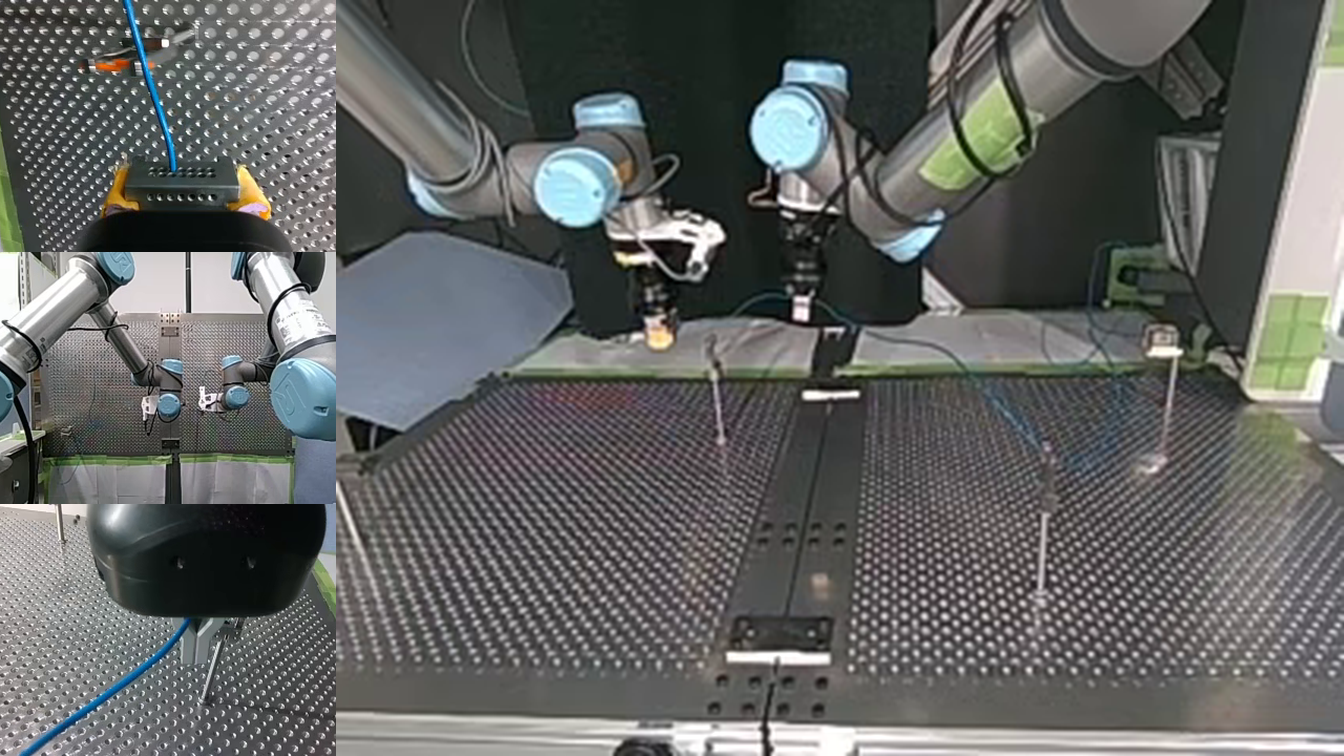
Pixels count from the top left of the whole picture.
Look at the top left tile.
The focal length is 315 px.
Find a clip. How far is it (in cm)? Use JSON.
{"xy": [126, 59], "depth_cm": 15.9}
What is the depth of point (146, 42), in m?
0.191
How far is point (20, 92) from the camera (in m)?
0.383
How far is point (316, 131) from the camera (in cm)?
30.4
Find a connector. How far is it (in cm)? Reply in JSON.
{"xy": [181, 182], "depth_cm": 11.4}
